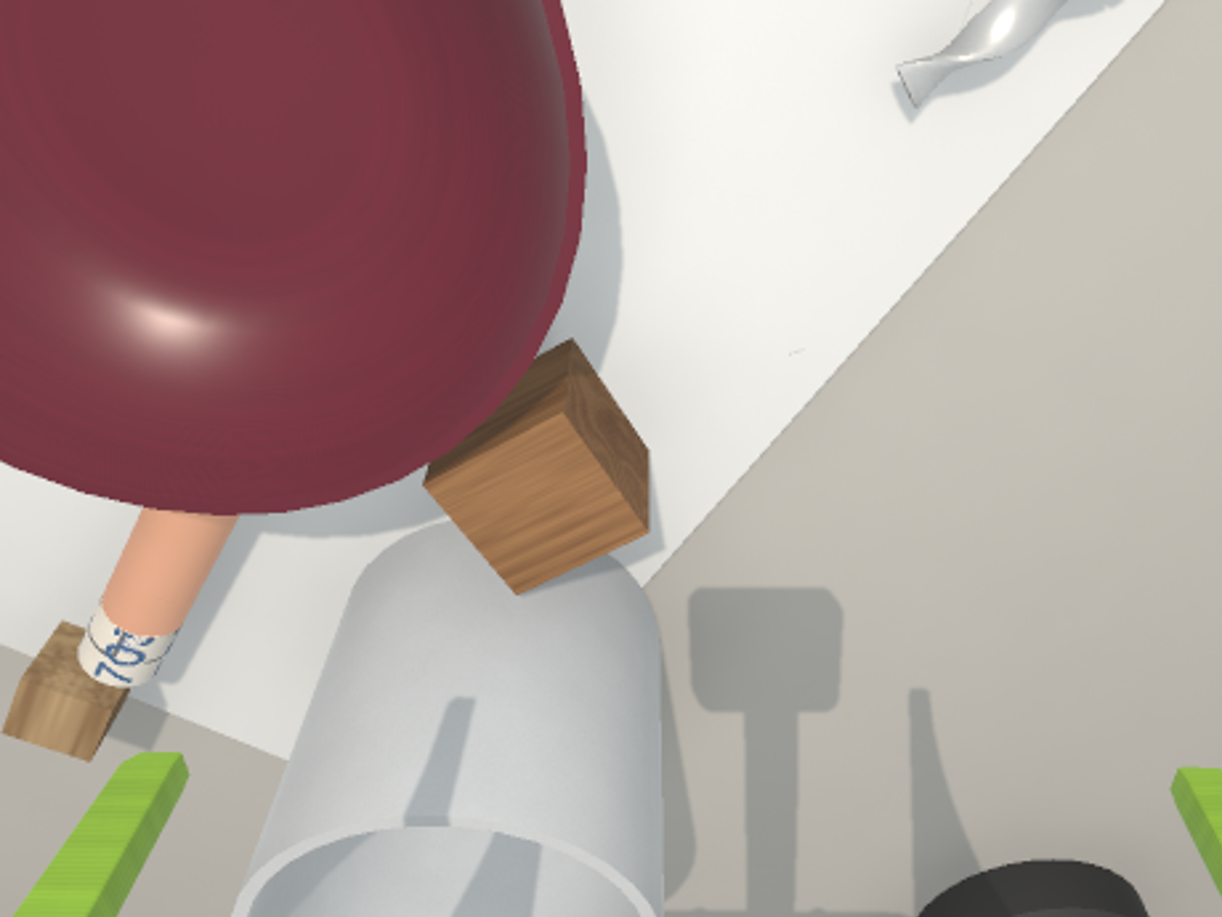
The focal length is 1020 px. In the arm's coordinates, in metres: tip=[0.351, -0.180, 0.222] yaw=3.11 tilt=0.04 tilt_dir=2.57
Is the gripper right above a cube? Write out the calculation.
Cube: pixel (548, 474)
Spot straight below the gripper: (659, 222)
Error right in the picture ~ -0.025 m
Error up in the picture ~ -0.044 m
Picture right, in the arm's axes = (cos(yaw), sin(yaw)) = (cos(3.11), sin(3.11)) = (-1.000, 0.032)
Picture up, in the arm's axes = (-sin(yaw), cos(yaw)) = (-0.032, -1.000)
Move = error right * picture right + error up * picture up = -0.025 * (-1.000, 0.032) + (-0.044) * (-0.032, -1.000) = (0.026, 0.043) m
New position = tip + move = (0.351, -0.180) + (0.026, 0.043) = (0.377, -0.137) m
Length of the move = sqrt(0.026**2 + 0.043**2) = 0.050 m
Lined up (within 0.02 m)? 0.050 >= 0.02, so no
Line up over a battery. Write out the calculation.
Battery: pixel (150, 594)
Spot straight below the gripper: (659, 222)
Error right in the picture ~ -0.129 m
Error up in the picture ~ -0.088 m
Picture right, in the arm's axes = (cos(yaw), sin(yaw)) = (cos(3.11), sin(3.11)) = (-1.000, 0.032)
Picture up, in the arm's axes = (-sin(yaw), cos(yaw)) = (-0.032, -1.000)
Move = error right * picture right + error up * picture up = -0.129 * (-1.000, 0.032) + (-0.088) * (-0.032, -1.000) = (0.132, 0.084) m
New position = tip + move = (0.351, -0.180) + (0.132, 0.084) = (0.483, -0.096) m
Length of the move = sqrt(0.132**2 + 0.084**2) = 0.156 m
Already lined up (within 0.02 m)? 0.156 >= 0.02, so no
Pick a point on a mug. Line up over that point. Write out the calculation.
Mug: pixel (471, 748)
Spot straight below the gripper: (659, 222)
Error right in the picture ~ -0.039 m
Error up in the picture ~ -0.080 m
Picture right, in the arm's axes = (cos(yaw), sin(yaw)) = (cos(3.11), sin(3.11)) = (-1.000, 0.032)
Picture up, in the arm's axes = (-sin(yaw), cos(yaw)) = (-0.032, -1.000)
Move = error right * picture right + error up * picture up = -0.039 * (-1.000, 0.032) + (-0.080) * (-0.032, -1.000) = (0.042, 0.079) m
New position = tip + move = (0.351, -0.180) + (0.042, 0.079) = (0.393, -0.101) m
Length of the move = sqrt(0.042**2 + 0.079**2) = 0.089 m
Already lined up (within 0.02 m)? 0.089 >= 0.02, so no
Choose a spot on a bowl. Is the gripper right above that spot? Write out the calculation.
Bowl: pixel (274, 237)
Spot straight below the gripper: (659, 222)
Error right in the picture ~ -0.085 m
Error up in the picture ~ -0.002 m
Picture right, in the arm's axes = (cos(yaw), sin(yaw)) = (cos(3.11), sin(3.11)) = (-1.000, 0.032)
Picture up, in the arm's axes = (-sin(yaw), cos(yaw)) = (-0.032, -1.000)
Move = error right * picture right + error up * picture up = -0.085 * (-1.000, 0.032) + (-0.002) * (-0.032, -1.000) = (0.085, -0.001) m
New position = tip + move = (0.351, -0.180) + (0.085, -0.001) = (0.436, -0.181) m
Length of the move = sqrt(0.085**2 + (-0.001)**2) = 0.085 m
Lined up (within 0.02 m)? 0.085 >= 0.02, so no
